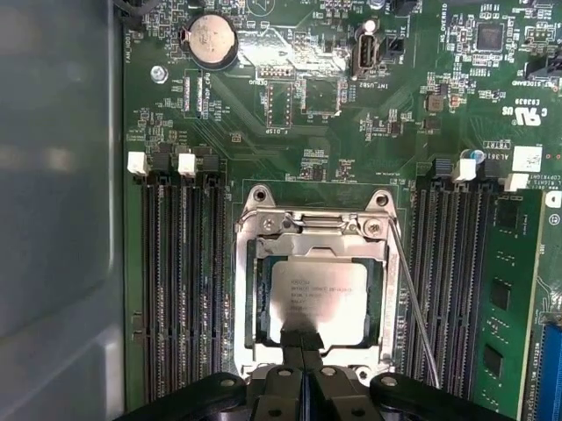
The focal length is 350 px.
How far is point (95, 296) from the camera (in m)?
0.145
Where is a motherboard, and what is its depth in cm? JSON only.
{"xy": [287, 120], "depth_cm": 15.8}
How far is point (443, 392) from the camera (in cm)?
10.0
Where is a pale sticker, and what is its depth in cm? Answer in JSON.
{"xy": [528, 157], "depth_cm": 16.0}
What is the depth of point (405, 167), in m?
0.161
